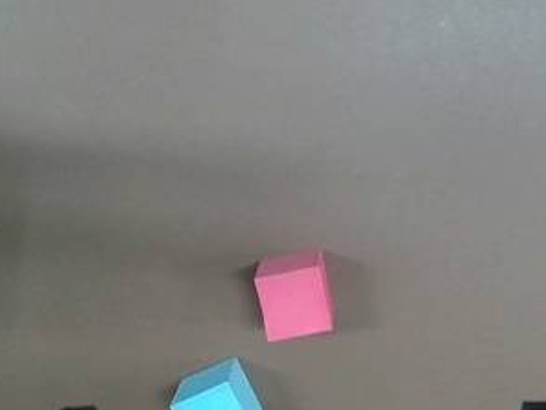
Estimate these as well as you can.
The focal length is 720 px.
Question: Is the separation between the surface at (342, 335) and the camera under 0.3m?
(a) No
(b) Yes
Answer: a

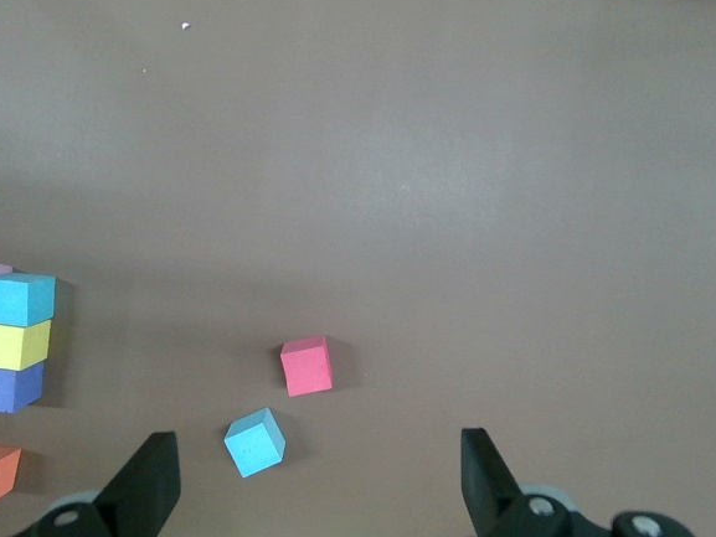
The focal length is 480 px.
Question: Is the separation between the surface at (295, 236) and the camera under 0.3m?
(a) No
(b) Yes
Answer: a

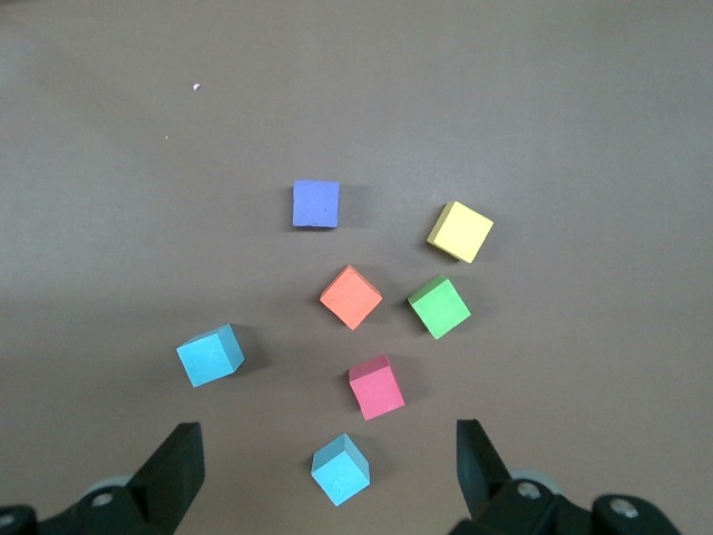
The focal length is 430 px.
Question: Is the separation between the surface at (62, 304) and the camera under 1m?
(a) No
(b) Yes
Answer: b

